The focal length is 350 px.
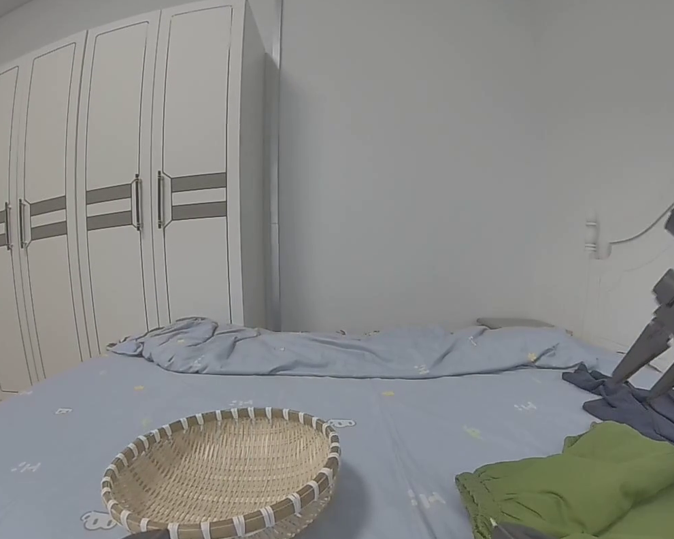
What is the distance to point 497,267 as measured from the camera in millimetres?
1949

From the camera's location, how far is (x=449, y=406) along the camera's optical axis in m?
0.675

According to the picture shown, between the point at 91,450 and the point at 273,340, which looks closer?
the point at 91,450

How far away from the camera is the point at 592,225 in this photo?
4.677 ft

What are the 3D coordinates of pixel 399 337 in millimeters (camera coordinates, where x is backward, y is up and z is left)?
(-1089, -207, -199)

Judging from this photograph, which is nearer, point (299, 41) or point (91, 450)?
point (91, 450)

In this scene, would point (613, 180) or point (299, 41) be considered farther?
point (299, 41)

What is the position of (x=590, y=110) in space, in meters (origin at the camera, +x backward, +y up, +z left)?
(-1.467, 0.823, -1.184)

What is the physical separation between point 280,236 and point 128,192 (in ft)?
2.650

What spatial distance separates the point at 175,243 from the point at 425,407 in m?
1.215

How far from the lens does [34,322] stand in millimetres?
1417

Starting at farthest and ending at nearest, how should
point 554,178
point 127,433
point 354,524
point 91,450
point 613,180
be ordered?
point 554,178, point 613,180, point 127,433, point 91,450, point 354,524

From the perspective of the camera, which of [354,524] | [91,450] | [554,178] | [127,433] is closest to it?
[354,524]

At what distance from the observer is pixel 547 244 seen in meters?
1.833

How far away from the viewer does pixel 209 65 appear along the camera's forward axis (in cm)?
141.2

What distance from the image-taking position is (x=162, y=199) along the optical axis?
142.2 cm

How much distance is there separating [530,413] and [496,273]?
56.66 inches

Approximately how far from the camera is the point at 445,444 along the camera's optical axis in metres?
0.517

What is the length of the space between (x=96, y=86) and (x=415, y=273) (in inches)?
72.82

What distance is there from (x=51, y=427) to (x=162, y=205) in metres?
1.076

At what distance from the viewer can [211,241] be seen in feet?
4.697

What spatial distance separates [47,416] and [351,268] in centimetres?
157.2

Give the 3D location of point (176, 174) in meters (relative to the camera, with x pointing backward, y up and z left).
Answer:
(-1.423, 0.422, 0.660)
